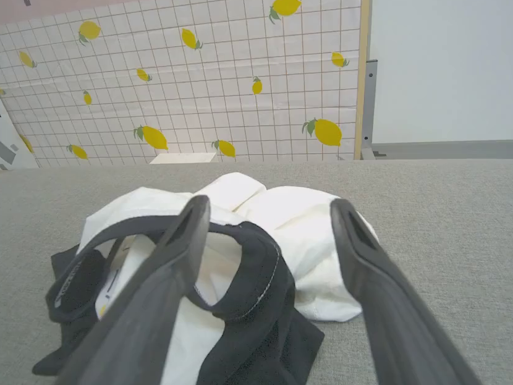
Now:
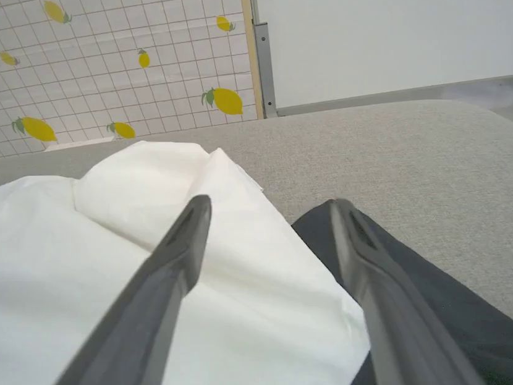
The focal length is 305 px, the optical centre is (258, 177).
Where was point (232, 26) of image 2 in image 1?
[345, 62]
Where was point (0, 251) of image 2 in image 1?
hidden
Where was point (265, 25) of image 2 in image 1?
[375, 62]
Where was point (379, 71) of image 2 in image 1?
[492, 118]
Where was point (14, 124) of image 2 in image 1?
[135, 131]
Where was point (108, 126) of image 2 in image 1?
[213, 143]
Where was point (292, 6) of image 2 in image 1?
[406, 46]
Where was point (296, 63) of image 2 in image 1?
[400, 102]
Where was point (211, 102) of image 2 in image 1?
[310, 131]
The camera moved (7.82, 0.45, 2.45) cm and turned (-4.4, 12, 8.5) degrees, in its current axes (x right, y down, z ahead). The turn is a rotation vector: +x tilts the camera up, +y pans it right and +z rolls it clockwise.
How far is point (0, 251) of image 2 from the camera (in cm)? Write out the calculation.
In image 1: hidden, so can't triangulate
Depth ≈ 22.1 cm
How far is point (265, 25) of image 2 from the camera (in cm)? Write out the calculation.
In image 1: (375, 62)
Lens distortion: small
With the camera's turn undone = (375, 62) rotated by (4.4, -12, -8.5) degrees = (290, 30)
Disparity in x = 290 - 265 = 25 px
Pixels from centre = 290 - 258 = 32 px
Depth = (focal length * move right - pixels from centre * move ahead) / disparity = (305 * 7.82 - 32 * 2.45) / 25 = (2385.1 - 78.4) / 25 = 2306.7 / 25 = 92.3 cm
